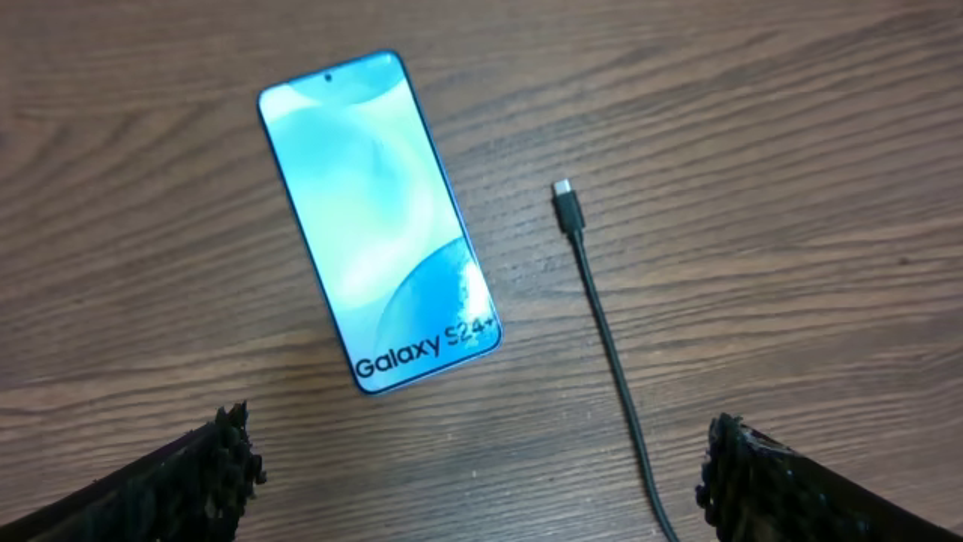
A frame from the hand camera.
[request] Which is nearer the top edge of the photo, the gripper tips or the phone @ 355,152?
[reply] the phone @ 355,152
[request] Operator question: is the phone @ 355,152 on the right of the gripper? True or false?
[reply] false
